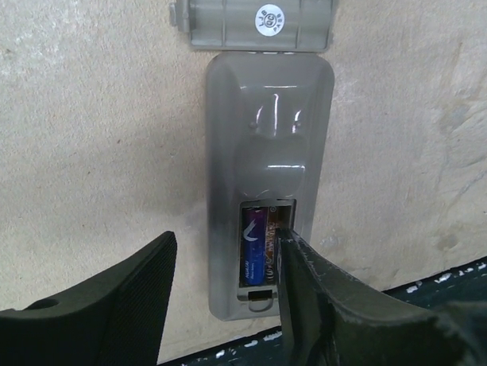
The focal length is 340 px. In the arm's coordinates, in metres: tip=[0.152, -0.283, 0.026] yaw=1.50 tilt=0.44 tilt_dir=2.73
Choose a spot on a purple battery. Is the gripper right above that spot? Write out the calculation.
Purple battery: at (253, 214)
Where the gripper would land: (229, 234)
Gap right in the picture ≈ 0.010 m
Gap up in the picture ≈ 0.010 m
Picture right, in the arm's axes = (cos(yaw), sin(yaw)) = (cos(1.50), sin(1.50)) = (0.071, 0.997)
Picture up, in the arm's axes = (-sin(yaw), cos(yaw)) = (-0.997, 0.071)
Move = gap right · picture right + gap up · picture up = 0.010 · (0.071, 0.997) + 0.010 · (-0.997, 0.071) = (-0.009, 0.011) m
New position = tip + move = (0.152, -0.283) + (-0.009, 0.011) = (0.143, -0.272) m
Distance to move = √((-0.009)² + 0.011²) = 0.014 m
Lined up (within 0.02 m)? 0.014 < 0.02, so yes
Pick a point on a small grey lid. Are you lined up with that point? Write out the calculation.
Small grey lid: at (268, 17)
Where the gripper would land: (229, 234)
Gap right in the picture ≈ 0.018 m
Gap up in the picture ≈ 0.085 m
Picture right, in the arm's axes = (cos(yaw), sin(yaw)) = (cos(1.50), sin(1.50)) = (0.071, 0.997)
Picture up, in the arm's axes = (-sin(yaw), cos(yaw)) = (-0.997, 0.071)
Move = gap right · picture right + gap up · picture up = 0.018 · (0.071, 0.997) + 0.085 · (-0.997, 0.071) = (-0.083, 0.024) m
New position = tip + move = (0.152, -0.283) + (-0.083, 0.024) = (0.069, -0.259) m
Distance to move = √((-0.083)² + 0.024²) = 0.086 m
Lined up (within 0.02 m)? 0.086 ≥ 0.02, so no
